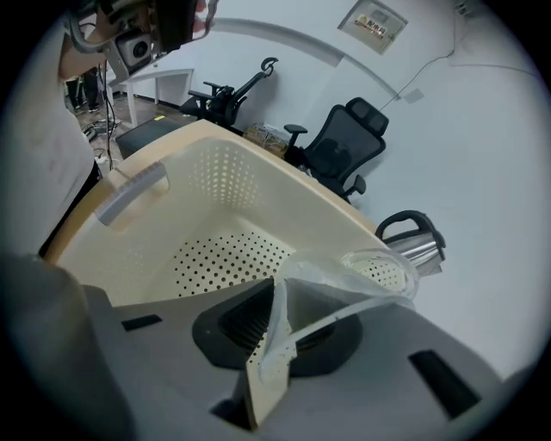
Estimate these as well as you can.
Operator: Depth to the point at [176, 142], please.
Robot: That's 27.4 cm.
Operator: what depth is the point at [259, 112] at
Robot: About 131.3 cm.
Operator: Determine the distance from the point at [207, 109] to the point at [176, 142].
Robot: Just about 116.9 cm.
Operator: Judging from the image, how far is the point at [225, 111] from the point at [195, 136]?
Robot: Somewhere around 106.0 cm.
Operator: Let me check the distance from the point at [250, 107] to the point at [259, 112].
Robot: Around 13.2 cm.
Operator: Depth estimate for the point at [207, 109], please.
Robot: Roughly 96.3 cm from the viewpoint.
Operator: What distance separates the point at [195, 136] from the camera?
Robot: 31.5 cm from the camera.
